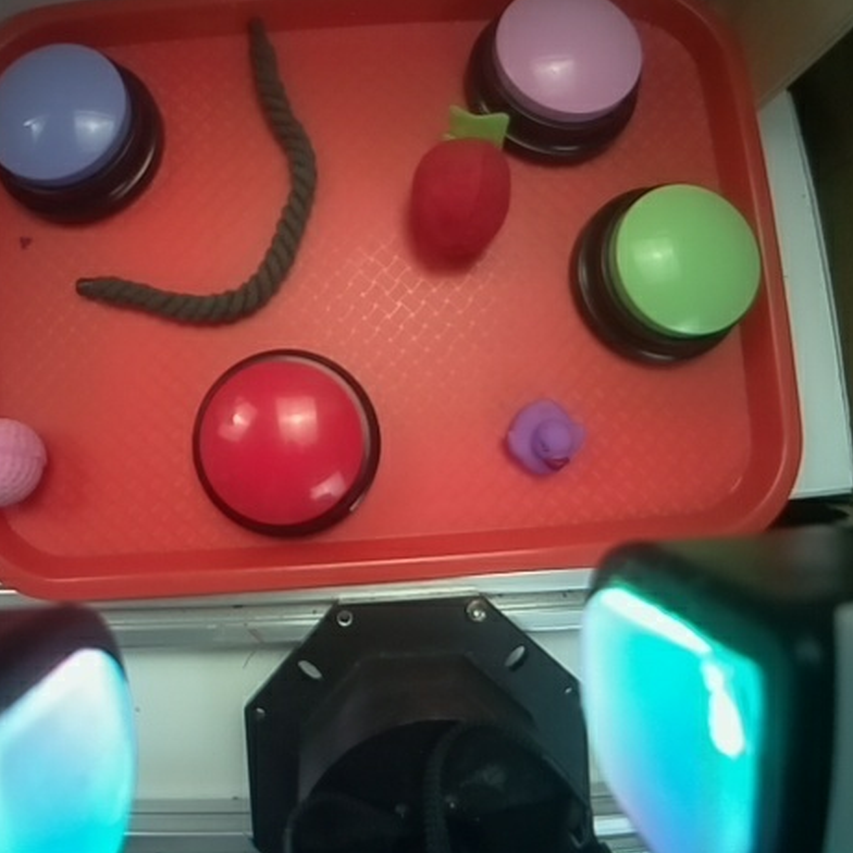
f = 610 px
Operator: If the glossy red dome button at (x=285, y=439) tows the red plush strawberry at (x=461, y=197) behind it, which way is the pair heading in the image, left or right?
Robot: Left
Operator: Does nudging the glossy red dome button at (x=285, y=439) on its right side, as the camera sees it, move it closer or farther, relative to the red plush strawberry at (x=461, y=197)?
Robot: Farther
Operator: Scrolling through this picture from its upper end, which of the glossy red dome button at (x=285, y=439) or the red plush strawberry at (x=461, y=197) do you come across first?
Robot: The red plush strawberry
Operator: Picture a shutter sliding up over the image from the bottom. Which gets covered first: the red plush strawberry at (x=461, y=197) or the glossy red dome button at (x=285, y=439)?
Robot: The glossy red dome button
